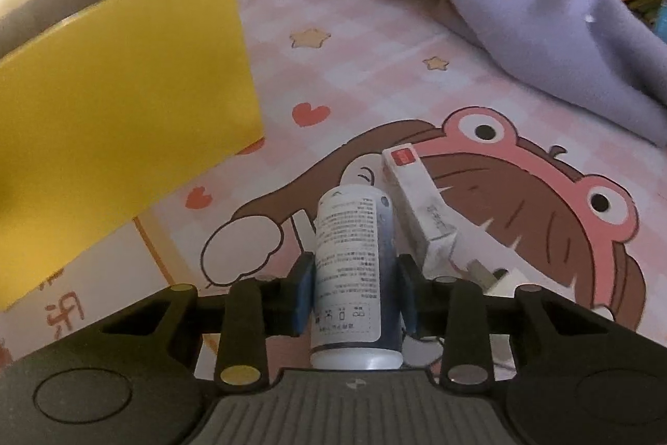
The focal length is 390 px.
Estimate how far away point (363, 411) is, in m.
0.049
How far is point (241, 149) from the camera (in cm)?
23.0
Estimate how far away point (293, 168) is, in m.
0.221
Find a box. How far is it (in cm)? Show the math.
Location: (416, 198)
Edges: (398, 146), (443, 267)
Span in pixels = sqrt((443 - 398)**2 + (267 - 146)**2) = 129 px
Physical span ~ 6.1 cm
Distance = focal length * physical span / span in pixels = 390 * 6.1 / 129 = 18.4 cm
